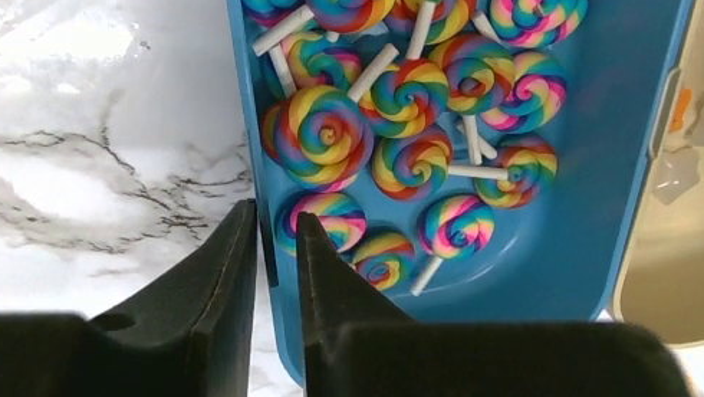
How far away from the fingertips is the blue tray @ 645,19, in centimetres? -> Roughly 10 cm
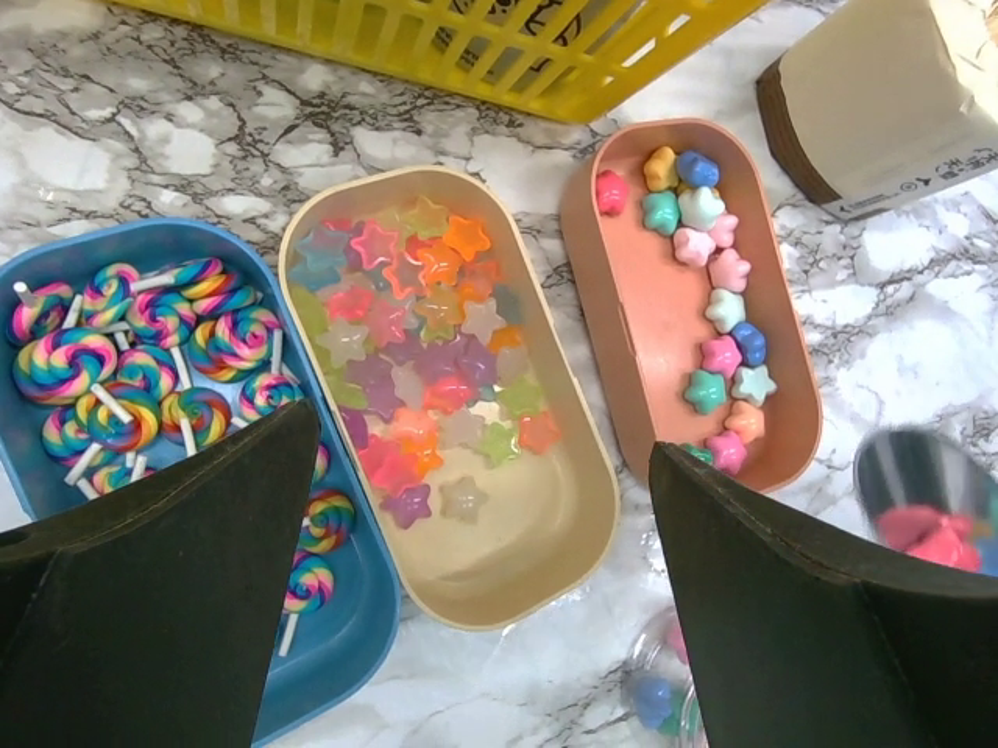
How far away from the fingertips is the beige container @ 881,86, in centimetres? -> Roughly 30 cm
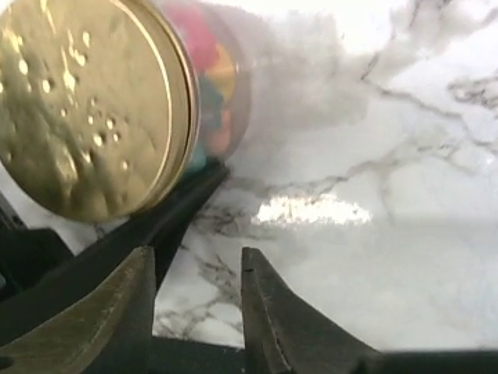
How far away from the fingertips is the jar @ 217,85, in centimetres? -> Roughly 8 cm
